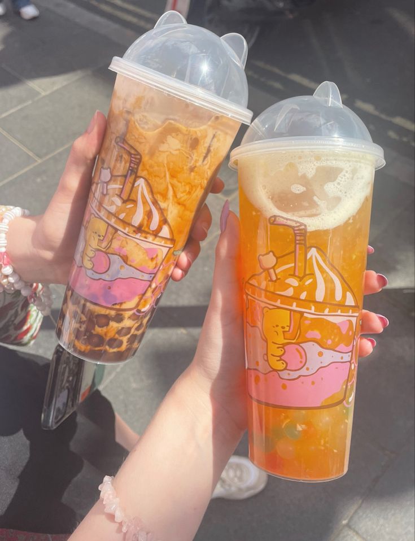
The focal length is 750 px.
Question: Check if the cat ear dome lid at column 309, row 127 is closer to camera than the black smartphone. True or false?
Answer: True.

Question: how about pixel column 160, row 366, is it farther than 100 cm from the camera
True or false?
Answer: False.

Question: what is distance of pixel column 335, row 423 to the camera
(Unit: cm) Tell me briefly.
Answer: Looks like 50.5 cm.

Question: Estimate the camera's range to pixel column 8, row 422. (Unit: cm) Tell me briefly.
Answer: About 55.7 cm from the camera.

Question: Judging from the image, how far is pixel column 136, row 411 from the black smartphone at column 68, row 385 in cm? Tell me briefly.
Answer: Looks like 21.3 cm.

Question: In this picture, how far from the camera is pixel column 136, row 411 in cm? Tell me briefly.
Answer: It's roughly 78.9 cm from the lens.

